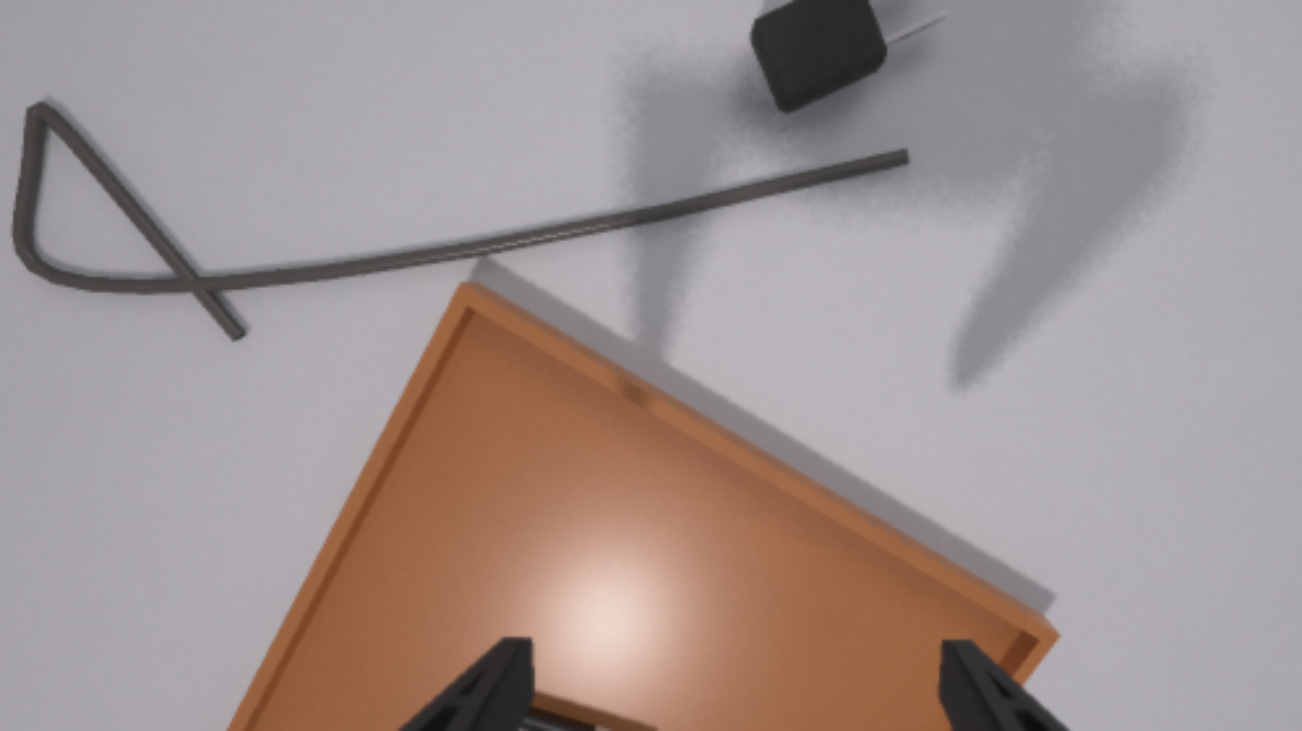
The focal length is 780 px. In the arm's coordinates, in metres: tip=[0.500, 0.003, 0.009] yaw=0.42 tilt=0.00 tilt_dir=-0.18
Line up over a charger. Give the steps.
Charger: at (828, 37)
Spot straight below the gripper: (737, 525)
Offset right in the picture ~ 0.021 m
Offset up in the picture ~ 0.133 m
Picture right, in the arm's axes = (cos(yaw), sin(yaw)) = (cos(0.42), sin(0.42)) = (0.913, 0.408)
Picture up, in the arm's axes = (-sin(yaw), cos(yaw)) = (-0.408, 0.913)
Move = offset right * picture right + offset up * picture up = 0.021 * (0.913, 0.408) + 0.133 * (-0.408, 0.913) = (-0.035, 0.130) m
Goal = tip + move = (0.500, 0.003) + (-0.035, 0.130) = (0.465, 0.133) m
Length of the move = sqrt((-0.035)**2 + 0.130**2) = 0.135 m
Lined up to begin with (within 0.02 m)? 0.135 >= 0.02, so no
